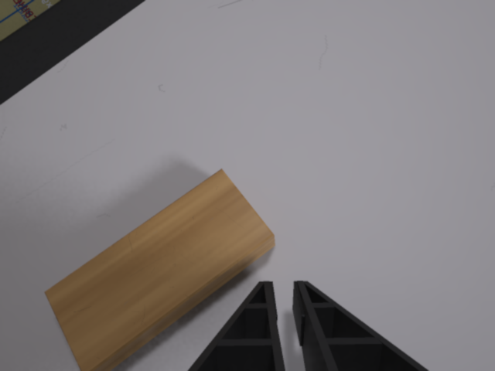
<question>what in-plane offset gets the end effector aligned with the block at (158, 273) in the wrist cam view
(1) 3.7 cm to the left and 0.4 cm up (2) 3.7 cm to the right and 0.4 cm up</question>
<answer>(1) 3.7 cm to the left and 0.4 cm up</answer>
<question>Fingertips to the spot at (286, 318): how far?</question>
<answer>1.6 cm</answer>
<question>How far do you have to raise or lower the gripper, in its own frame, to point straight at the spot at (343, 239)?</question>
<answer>0.6 cm up</answer>
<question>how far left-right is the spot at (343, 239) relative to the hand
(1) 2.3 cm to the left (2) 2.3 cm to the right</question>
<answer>(2) 2.3 cm to the right</answer>
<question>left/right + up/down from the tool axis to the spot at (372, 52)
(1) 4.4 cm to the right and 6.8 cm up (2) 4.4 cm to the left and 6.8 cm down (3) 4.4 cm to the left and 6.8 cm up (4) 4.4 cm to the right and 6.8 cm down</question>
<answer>(1) 4.4 cm to the right and 6.8 cm up</answer>
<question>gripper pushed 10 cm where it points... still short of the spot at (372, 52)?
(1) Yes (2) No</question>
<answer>(2) No</answer>
